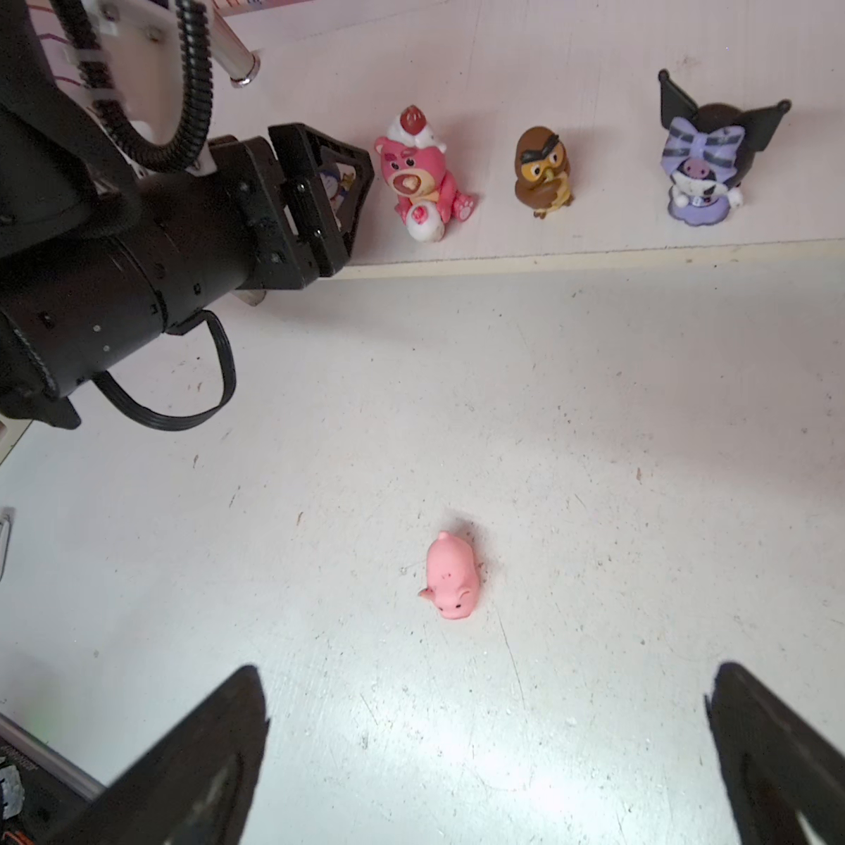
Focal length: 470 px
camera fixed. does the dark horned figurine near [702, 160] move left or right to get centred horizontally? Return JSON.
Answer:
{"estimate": "left"}
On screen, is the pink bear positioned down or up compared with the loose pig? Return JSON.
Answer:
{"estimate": "up"}
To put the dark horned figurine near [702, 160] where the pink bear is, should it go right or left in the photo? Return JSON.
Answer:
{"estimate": "left"}
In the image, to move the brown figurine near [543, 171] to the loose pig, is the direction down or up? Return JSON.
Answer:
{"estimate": "down"}
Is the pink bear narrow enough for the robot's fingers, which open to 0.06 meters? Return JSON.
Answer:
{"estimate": true}
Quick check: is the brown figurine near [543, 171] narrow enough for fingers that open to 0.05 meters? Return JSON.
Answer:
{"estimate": true}
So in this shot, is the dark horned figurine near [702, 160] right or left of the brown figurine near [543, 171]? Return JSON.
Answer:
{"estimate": "right"}
